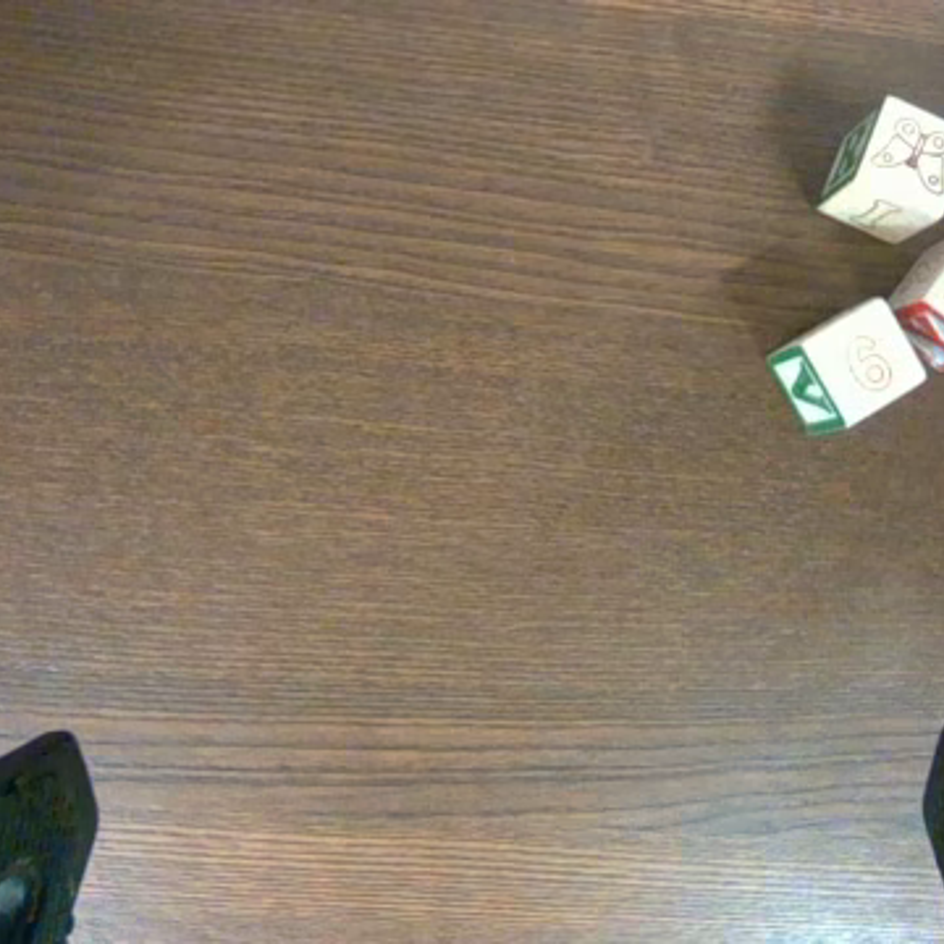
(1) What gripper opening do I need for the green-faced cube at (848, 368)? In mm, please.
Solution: 38
